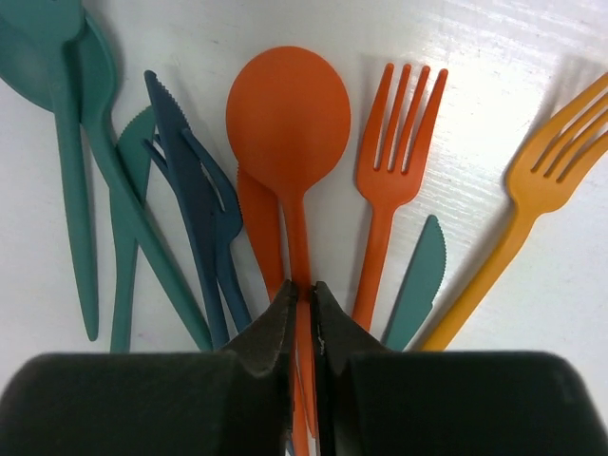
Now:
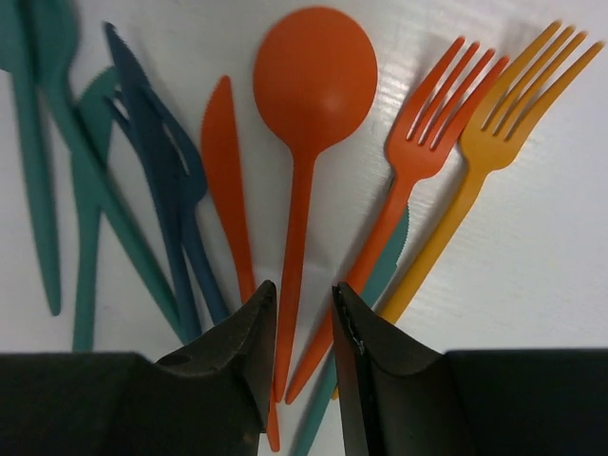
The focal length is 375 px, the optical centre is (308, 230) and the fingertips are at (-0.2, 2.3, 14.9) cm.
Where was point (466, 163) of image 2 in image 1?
[514, 205]
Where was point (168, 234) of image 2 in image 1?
[203, 269]
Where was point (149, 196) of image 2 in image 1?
[185, 232]
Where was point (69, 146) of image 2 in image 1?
[108, 184]
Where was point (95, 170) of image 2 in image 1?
[133, 205]
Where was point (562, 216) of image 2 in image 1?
out of view
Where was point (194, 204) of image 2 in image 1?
[229, 241]
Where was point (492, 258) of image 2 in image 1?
[541, 302]
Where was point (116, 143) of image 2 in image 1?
[154, 181]
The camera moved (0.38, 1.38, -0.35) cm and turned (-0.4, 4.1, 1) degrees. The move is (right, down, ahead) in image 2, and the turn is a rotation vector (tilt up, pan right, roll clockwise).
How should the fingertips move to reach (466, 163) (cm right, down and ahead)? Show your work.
Same point in image 1: (514, 205)
Lens distortion: small
With the camera's turn undone = (514, 205) rotated by (0.4, -4.1, -1) degrees = (480, 200)
Disparity in y = 200 - 163 = 37 px
Pixels from centre = 200 - 230 = -30 px
Depth = (focal length × move down - pixels from centre × move ahead) / disparity = (375 × 1.38 - (-30) × (-0.35)) / 37 = (517.5 - 10.5) / 37 = 507 / 37 = 13.7 cm
Right of the camera = (x - centre x) × depth / focal length = (466 - 308) × 13.7 / 375 = 5.8 cm
Down from the camera = (y - centre y) × depth / focal length = (163 - 230) × 13.7 / 375 = -2.4 cm
Offset = (right, down, depth) - fingertips = (5.8, -2.4, 13.7) - (-0.2, 2.3, 14.9) = (6.0, -4.7, -1.2) cm
Would the fingertips close on that exact spot? no
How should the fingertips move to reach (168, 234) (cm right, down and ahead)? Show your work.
Same point in image 1: (203, 269)
Lens distortion: small
With the camera's turn undone = (203, 269) rotated by (0.4, -4.1, -1) degrees = (174, 269)
Disparity in y = 269 - 234 = 35 px
Pixels from centre = 269 - 230 = 39 px
Depth = (focal length × move down - pixels from centre × move ahead) / disparity = (375 × 1.38 - 39 × (-0.35)) / 35 = (517.5 - (-13.65)) / 35 = 531.15 / 35 = 15.2 cm
Right of the camera = (x - centre x) × depth / focal length = (168 - 308) × 15.2 / 375 = -5.7 cm
Down from the camera = (y - centre y) × depth / focal length = (234 - 230) × 15.2 / 375 = 0.2 cm
Offset = (right, down, depth) - fingertips = (-5.7, 0.2, 15.2) - (-0.2, 2.3, 14.9) = (-5.5, -2.1, 0.3) cm
Would the fingertips close on that exact spot? no
